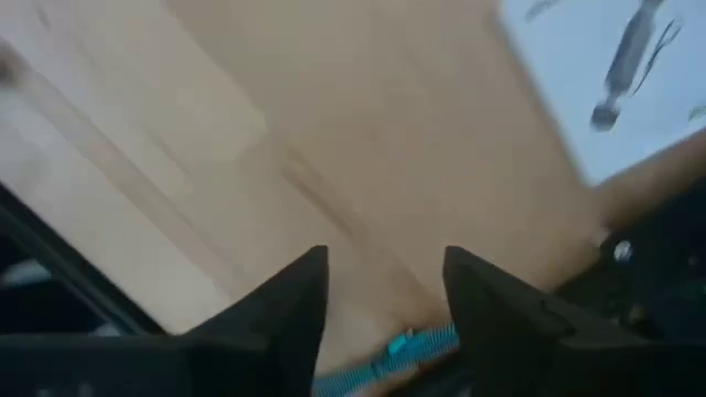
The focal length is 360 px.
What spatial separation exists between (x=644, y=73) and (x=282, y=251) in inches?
9.36

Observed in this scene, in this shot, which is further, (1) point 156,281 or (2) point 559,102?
(1) point 156,281

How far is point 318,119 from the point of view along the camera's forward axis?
0.721 feet

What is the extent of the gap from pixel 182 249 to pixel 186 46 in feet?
0.456

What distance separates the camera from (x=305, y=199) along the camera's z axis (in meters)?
0.237

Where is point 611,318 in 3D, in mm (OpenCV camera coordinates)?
(163, 75, 220)

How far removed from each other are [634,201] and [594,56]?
9.4cm

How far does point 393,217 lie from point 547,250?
104 millimetres

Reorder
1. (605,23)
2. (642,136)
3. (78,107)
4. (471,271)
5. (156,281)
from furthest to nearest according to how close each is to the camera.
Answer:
(156,281) → (78,107) → (642,136) → (605,23) → (471,271)

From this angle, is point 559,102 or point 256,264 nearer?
point 559,102

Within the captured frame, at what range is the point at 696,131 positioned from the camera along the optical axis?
20.2cm

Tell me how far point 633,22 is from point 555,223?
0.381ft

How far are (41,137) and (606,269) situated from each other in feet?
1.245

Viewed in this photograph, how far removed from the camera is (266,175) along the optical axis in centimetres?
23.5

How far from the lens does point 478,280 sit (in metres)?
0.075

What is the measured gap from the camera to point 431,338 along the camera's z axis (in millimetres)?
258

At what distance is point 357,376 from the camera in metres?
0.278

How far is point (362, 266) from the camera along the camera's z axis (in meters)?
0.250

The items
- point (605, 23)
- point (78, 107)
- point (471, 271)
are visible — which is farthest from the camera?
point (78, 107)

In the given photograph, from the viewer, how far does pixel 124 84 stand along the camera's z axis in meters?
0.224

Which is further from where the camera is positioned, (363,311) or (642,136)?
(363,311)

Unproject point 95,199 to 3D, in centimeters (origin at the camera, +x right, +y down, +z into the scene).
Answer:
(-18.2, 0.1, 25.2)

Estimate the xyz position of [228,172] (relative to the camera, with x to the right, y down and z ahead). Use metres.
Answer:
(-0.081, -0.016, 0.236)
